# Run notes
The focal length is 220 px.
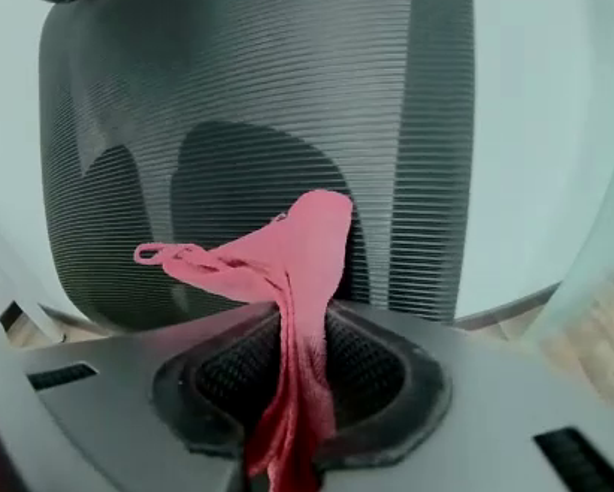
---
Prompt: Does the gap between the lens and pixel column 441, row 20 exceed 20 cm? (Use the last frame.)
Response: nope

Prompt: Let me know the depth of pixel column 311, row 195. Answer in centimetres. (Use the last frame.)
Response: 10.9 cm

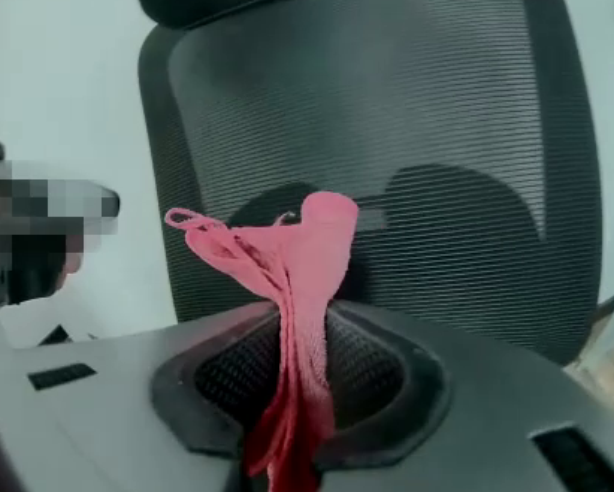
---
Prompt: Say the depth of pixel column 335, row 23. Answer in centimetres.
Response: 13.7 cm

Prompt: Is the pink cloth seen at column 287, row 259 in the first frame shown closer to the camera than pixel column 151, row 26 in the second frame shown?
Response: yep

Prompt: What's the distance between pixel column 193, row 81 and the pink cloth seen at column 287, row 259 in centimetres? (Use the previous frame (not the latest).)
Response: 13.9 cm

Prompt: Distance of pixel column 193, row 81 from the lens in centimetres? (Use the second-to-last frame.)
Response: 12.1 cm

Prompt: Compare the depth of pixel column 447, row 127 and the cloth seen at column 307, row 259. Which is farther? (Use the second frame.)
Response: pixel column 447, row 127

